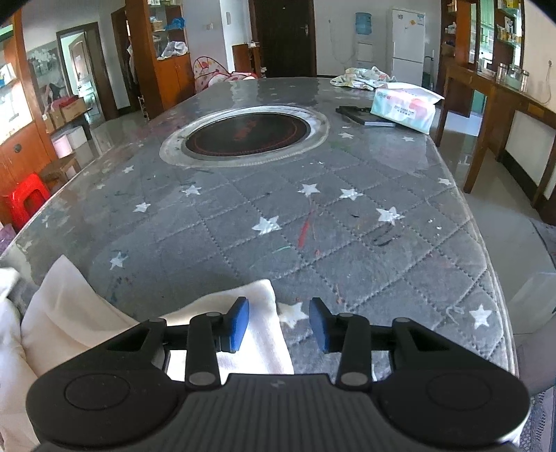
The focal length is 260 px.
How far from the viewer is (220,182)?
1.020ft

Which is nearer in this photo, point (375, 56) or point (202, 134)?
point (202, 134)

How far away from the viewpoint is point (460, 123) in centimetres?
237.9

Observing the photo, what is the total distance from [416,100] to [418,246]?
325 millimetres

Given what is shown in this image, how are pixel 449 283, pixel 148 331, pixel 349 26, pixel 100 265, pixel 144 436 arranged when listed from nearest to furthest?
pixel 144 436 < pixel 148 331 < pixel 449 283 < pixel 100 265 < pixel 349 26

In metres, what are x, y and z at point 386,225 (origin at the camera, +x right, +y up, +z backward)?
(0.106, 0.015, -0.235)

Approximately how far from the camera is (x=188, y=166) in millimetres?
356

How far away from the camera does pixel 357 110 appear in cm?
48.0

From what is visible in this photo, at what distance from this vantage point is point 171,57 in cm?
258.2

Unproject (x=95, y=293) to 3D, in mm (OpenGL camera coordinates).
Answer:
(-170, -49, -193)

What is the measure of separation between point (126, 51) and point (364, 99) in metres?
4.35

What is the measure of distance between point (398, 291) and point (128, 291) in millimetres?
227

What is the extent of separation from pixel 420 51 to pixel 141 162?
398.0 cm

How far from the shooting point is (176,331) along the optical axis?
0.08 metres

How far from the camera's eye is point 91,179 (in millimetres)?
381

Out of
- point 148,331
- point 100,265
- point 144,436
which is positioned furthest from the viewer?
point 100,265

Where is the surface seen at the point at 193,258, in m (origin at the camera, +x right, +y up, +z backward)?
(-0.076, -0.016, -0.223)

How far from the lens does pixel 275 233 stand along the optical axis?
23.8 cm

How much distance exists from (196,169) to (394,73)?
12.580 feet

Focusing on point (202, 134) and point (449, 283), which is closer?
point (449, 283)

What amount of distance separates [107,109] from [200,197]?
4.92 meters

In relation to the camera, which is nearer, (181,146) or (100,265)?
(100,265)

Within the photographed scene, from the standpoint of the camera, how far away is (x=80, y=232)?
26.8 cm
